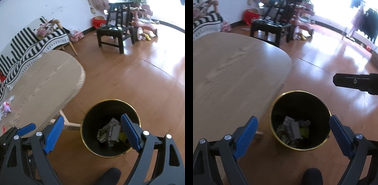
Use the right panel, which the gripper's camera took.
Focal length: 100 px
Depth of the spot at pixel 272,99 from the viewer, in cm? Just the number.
17.2
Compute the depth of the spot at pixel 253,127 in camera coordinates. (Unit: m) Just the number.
0.095
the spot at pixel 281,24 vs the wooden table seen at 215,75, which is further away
spot at pixel 281,24
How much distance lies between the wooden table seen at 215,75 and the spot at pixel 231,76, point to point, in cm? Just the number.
4.4
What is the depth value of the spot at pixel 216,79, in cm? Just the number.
17.5
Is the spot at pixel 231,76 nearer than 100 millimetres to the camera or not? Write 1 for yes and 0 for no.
0
